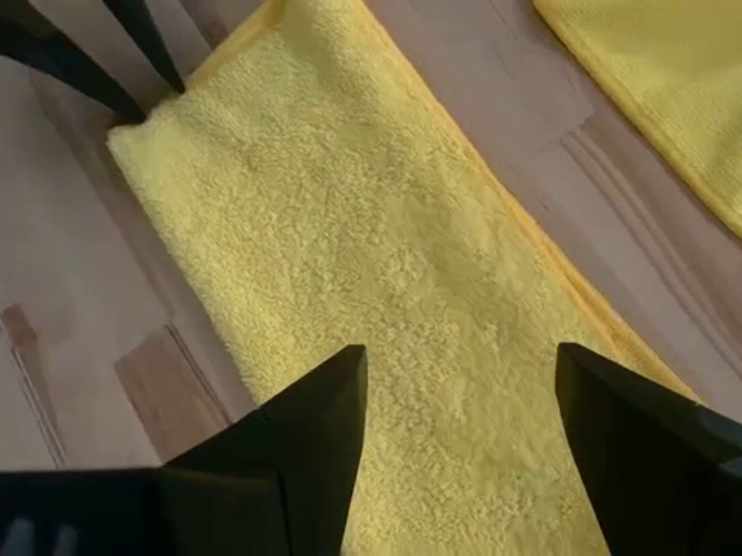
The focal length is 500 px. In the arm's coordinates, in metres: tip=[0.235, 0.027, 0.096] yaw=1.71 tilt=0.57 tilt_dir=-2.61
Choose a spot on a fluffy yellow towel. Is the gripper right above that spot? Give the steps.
Fluffy yellow towel: pixel (347, 232)
Spot straight below the gripper: (504, 364)
Error right in the picture ≈ -0.073 m
Error up in the picture ≈ 0.063 m
Picture right, in the arm's axes = (cos(yaw), sin(yaw)) = (cos(1.71), sin(1.71)) = (-0.139, 0.990)
Picture up, in the arm's axes = (-sin(yaw), cos(yaw)) = (-0.990, -0.139)
Move = error right · picture right + error up · picture up = -0.073 · (-0.139, 0.990) + 0.063 · (-0.990, -0.139) = (-0.052, -0.081) m
New position = tip + move = (0.235, 0.027) + (-0.052, -0.081) = (0.183, -0.054) m
Length of the move = √((-0.052)² + (-0.081)²) = 0.096 m
Lined up (within 0.02 m)? 0.096 ≥ 0.02, so no
